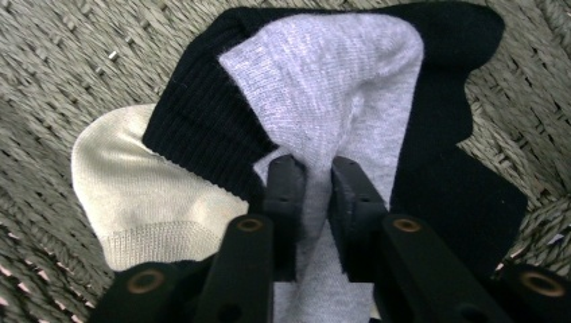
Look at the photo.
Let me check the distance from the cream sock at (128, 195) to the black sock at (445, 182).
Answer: Roughly 13.1 cm.
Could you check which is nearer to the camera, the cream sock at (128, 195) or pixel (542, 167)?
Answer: Pretty sure it's the cream sock at (128, 195).
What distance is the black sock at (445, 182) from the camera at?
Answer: Looks like 12.7 cm.
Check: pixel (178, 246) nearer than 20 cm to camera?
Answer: Yes.
